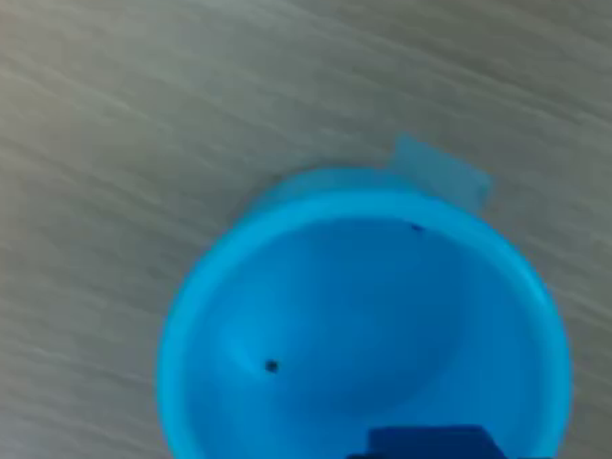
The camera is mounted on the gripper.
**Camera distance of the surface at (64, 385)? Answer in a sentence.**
The camera sees the surface at (64, 385) at a depth of 11.0 in.

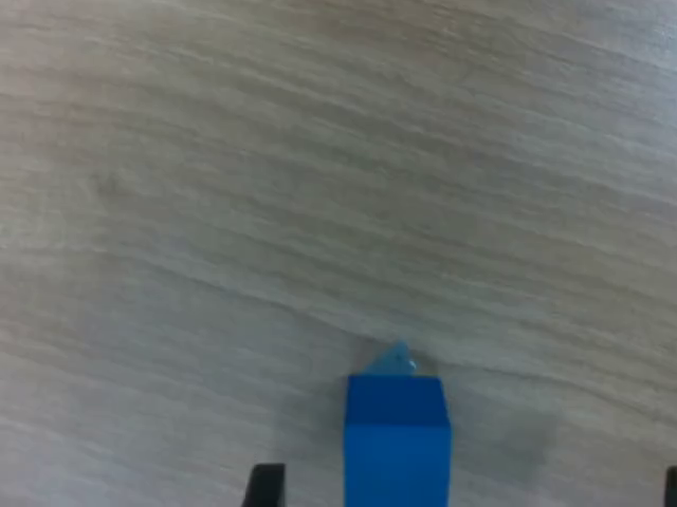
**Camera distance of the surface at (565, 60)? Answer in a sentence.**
The camera sees the surface at (565, 60) at a depth of 6.0 in.

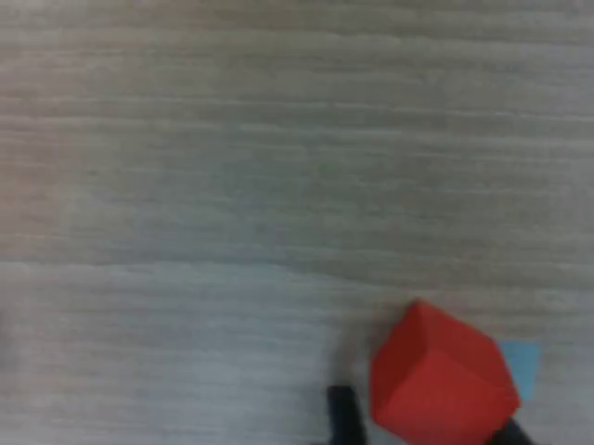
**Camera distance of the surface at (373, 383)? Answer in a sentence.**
The camera sees the surface at (373, 383) at a depth of 5.8 in.

